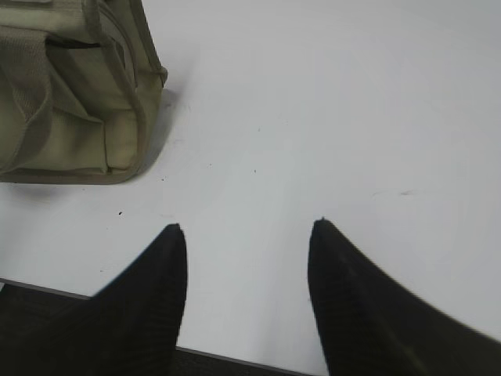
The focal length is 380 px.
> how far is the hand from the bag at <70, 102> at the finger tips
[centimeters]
28.7 cm
